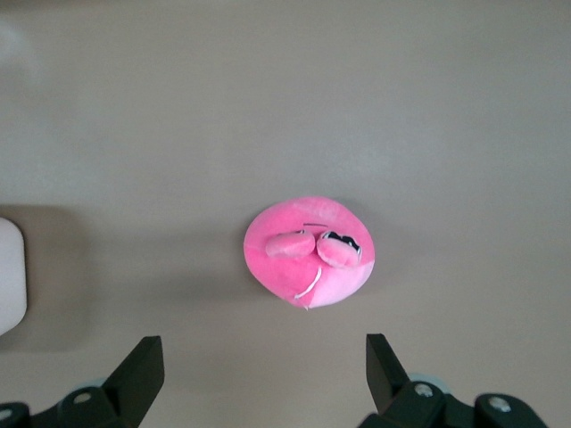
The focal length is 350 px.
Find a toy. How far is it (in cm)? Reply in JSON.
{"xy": [308, 249], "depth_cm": 40.5}
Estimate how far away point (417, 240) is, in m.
0.572
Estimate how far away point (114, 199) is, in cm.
57.6
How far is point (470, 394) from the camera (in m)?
0.591
